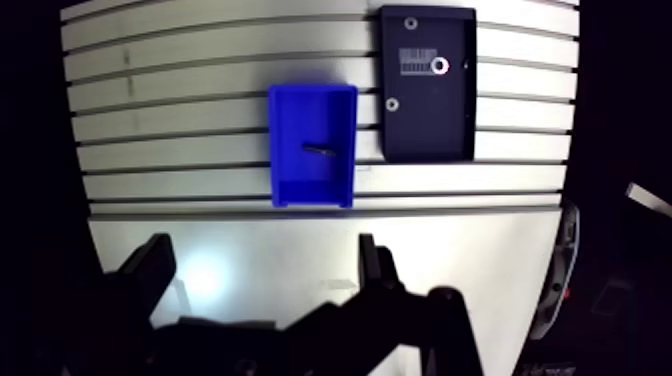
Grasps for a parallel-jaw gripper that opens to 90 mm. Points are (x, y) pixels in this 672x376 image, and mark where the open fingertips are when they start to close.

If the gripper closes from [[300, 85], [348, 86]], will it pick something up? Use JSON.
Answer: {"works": false, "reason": "too_narrow"}

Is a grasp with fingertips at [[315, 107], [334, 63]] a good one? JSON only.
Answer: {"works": true}

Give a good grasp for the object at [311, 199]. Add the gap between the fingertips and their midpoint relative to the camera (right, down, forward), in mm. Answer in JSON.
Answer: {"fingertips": [[340, 147], [362, 147]], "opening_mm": 28, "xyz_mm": [24, -64, 485]}

